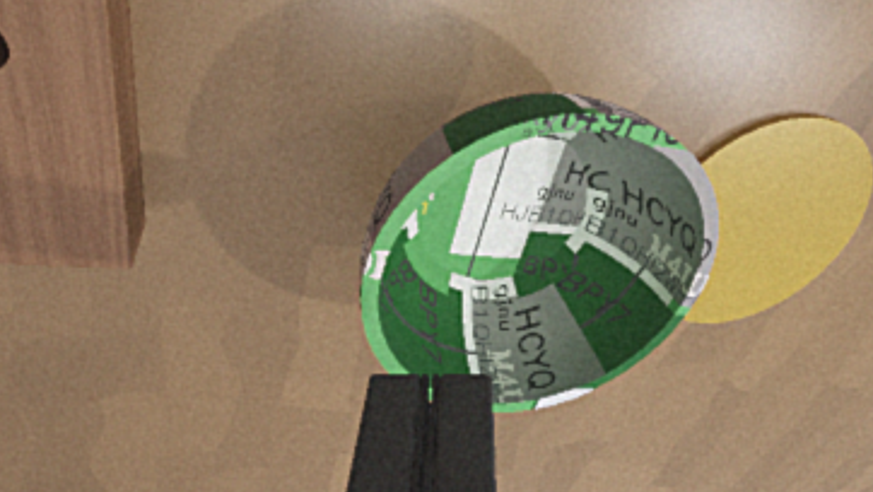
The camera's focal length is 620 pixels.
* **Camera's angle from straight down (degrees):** 37°
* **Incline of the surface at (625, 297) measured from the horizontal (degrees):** 74°
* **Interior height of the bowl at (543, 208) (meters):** 0.04 meters
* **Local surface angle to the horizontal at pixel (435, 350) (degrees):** 76°
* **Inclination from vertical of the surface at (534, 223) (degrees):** 90°
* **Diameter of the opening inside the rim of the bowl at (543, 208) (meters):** 0.10 meters
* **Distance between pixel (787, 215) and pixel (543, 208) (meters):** 0.11 meters
